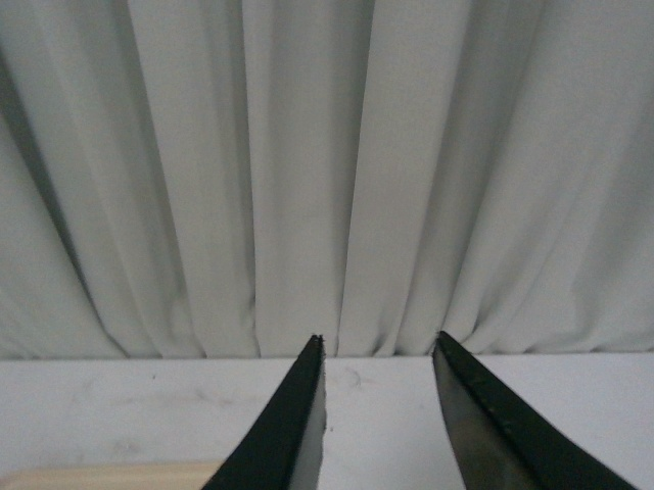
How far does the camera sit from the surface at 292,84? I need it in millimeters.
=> I'd say 316 millimeters.
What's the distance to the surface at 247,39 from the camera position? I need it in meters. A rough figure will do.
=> Roughly 0.29 meters from the viewpoint.
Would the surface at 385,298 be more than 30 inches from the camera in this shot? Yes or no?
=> no
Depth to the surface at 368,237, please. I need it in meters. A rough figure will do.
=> Looks like 0.39 meters.
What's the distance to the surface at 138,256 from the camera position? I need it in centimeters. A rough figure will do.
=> The surface at 138,256 sits about 40 centimeters away.
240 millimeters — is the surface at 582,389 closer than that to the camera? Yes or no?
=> no
